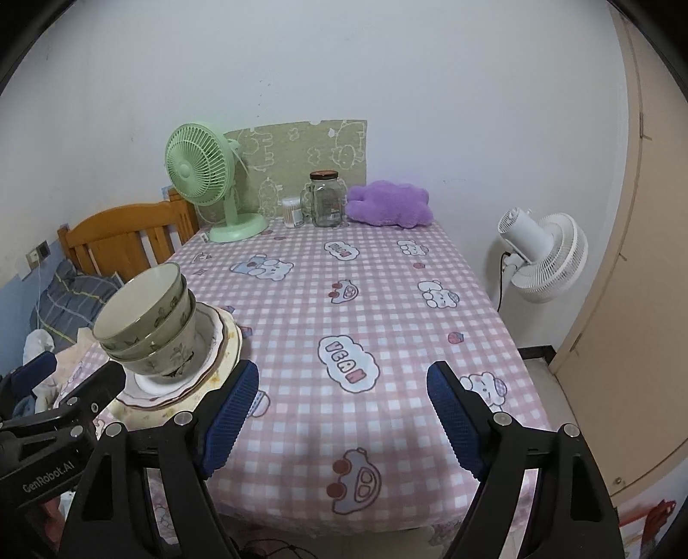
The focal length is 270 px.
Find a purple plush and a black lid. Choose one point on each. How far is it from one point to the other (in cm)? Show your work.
Purple plush: at (383, 202), depth ≈ 64.3 cm
Black lid: at (318, 175), depth ≈ 60.0 cm
Difference in the image plane ≈ 17.1 cm
Depth difference = 64.3 − 60.0 = 4.3 cm
Straight-line distance = √(difference in the image plane² + depth difference²) = √(17.1² + 4.3²) = 17.6 cm
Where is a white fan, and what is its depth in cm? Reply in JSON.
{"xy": [548, 259], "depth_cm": 55.2}
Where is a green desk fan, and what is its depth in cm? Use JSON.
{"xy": [201, 158], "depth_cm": 45.9}
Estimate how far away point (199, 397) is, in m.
0.223
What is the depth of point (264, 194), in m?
0.735
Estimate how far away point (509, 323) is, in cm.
101.4
